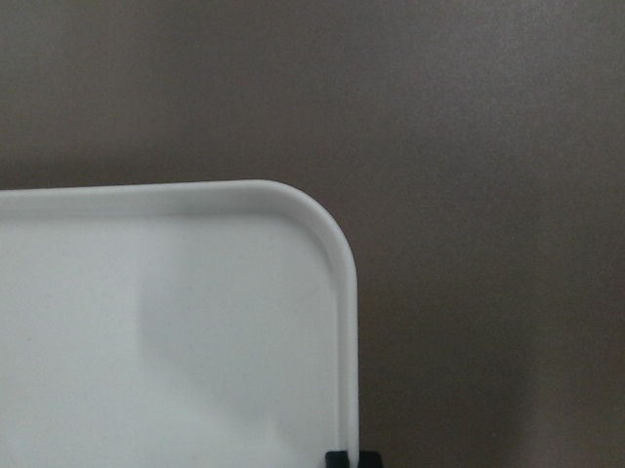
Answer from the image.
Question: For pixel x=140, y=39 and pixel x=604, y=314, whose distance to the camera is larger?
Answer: Pixel x=140, y=39

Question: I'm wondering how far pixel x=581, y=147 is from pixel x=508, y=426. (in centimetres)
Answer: 12.1 cm

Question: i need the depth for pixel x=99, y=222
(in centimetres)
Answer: 20.7 cm

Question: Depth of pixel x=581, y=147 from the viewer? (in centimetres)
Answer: 19.0 cm

